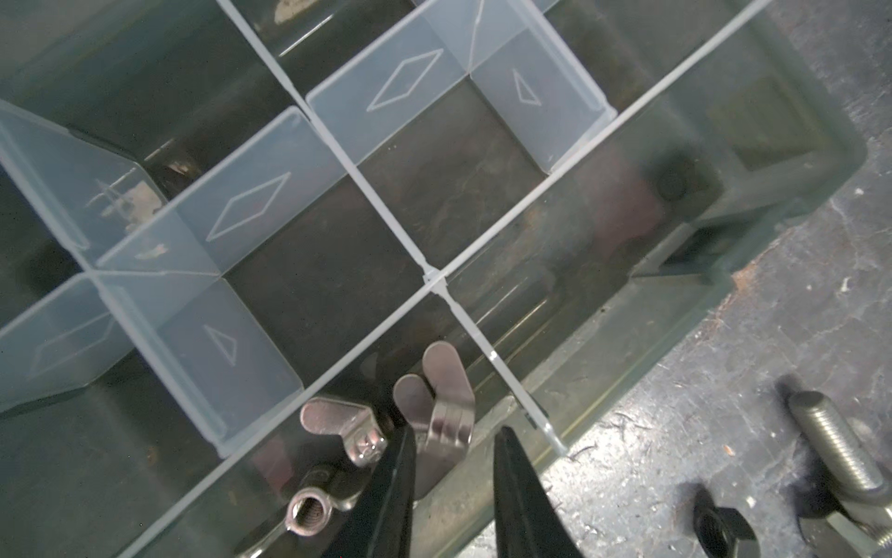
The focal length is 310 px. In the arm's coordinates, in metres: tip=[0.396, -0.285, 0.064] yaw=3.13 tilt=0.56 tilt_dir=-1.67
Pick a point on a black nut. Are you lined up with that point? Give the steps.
Black nut: at (726, 535)
Going straight down, the gripper lands at: (446, 425)
Offset right in the picture ≈ 0.121 m
Offset up in the picture ≈ -0.053 m
Picture right, in the arm's axes = (cos(yaw), sin(yaw)) = (cos(3.13), sin(3.13)) = (-1.000, 0.012)
Picture up, in the arm's axes = (-sin(yaw), cos(yaw)) = (-0.012, -1.000)
Move = offset right × picture right + offset up × picture up = 0.121 × (-1.000, 0.012) + (-0.053) × (-0.012, -1.000) = (-0.120, 0.054) m
Goal = tip + move = (0.396, -0.285) + (-0.120, 0.054) = (0.276, -0.231) m
Distance to move = √((-0.120)² + 0.054²) = 0.132 m
Lined up (within 0.02 m)? 0.132 ≥ 0.02, so no
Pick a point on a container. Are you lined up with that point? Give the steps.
Container: at (317, 187)
Going straight down, the gripper lands at: (446, 425)
Offset right in the picture ≈ -0.055 m
Offset up in the picture ≈ 0.087 m
Picture right, in the arm's axes = (cos(yaw), sin(yaw)) = (cos(3.13), sin(3.13)) = (-1.000, 0.012)
Picture up, in the arm's axes = (-sin(yaw), cos(yaw)) = (-0.012, -1.000)
Move = offset right × picture right + offset up × picture up = -0.055 × (-1.000, 0.012) + 0.087 × (-0.012, -1.000) = (0.054, -0.088) m
Goal = tip + move = (0.396, -0.285) + (0.054, -0.088) = (0.450, -0.373) m
Distance to move = √(0.054² + (-0.088)²) = 0.103 m
Lined up (within 0.02 m)? 0.103 ≥ 0.02, so no
